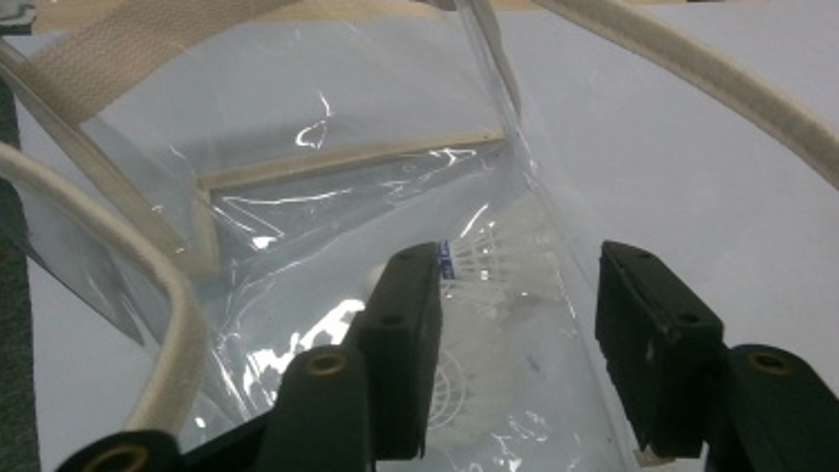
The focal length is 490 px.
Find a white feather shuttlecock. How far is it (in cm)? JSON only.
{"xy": [473, 392], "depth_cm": 28.1}
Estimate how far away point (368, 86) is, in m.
0.33
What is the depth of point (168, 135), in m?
0.28
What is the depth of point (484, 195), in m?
0.32
